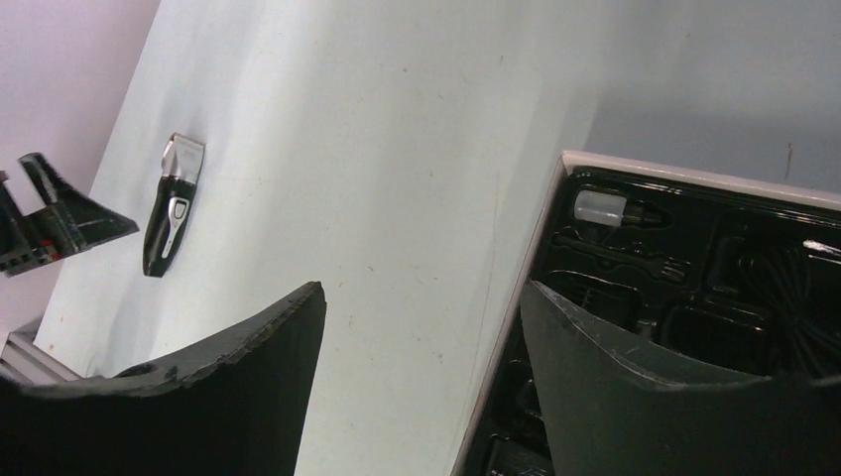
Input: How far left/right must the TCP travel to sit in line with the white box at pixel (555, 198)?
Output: Right by 9.2 cm.
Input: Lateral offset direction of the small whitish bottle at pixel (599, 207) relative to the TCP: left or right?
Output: Right.
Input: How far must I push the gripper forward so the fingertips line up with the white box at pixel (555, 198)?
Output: About 12.8 cm.
